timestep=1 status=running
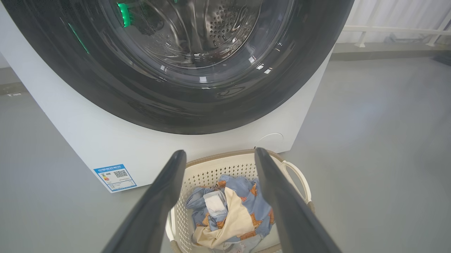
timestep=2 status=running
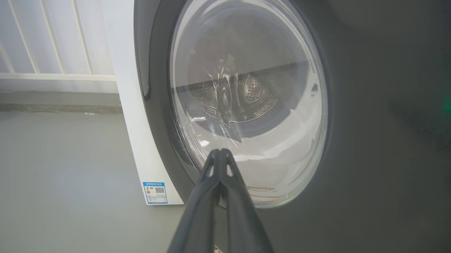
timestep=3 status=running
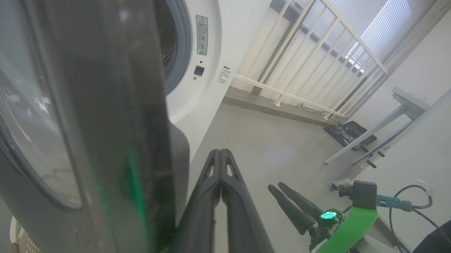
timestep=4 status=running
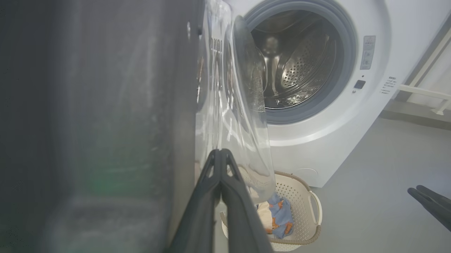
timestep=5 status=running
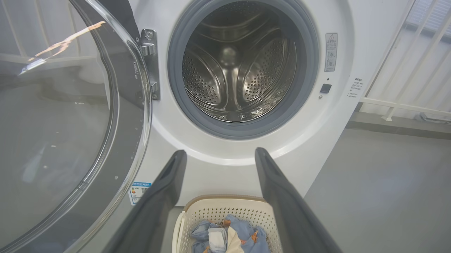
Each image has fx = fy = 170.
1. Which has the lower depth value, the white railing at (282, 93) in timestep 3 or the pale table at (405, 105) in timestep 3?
The pale table.
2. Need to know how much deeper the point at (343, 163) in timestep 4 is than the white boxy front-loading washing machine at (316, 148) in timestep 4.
26.4 cm.
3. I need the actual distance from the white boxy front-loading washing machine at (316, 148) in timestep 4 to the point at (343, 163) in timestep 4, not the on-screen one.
39.4 cm.
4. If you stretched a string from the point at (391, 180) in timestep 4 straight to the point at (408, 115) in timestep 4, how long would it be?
75.5 cm.
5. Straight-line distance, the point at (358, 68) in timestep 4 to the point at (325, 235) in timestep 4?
53.0 cm.
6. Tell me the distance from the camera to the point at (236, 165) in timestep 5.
48.6 cm.
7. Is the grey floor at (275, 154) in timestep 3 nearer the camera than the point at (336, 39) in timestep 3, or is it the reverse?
The grey floor at (275, 154) in timestep 3.
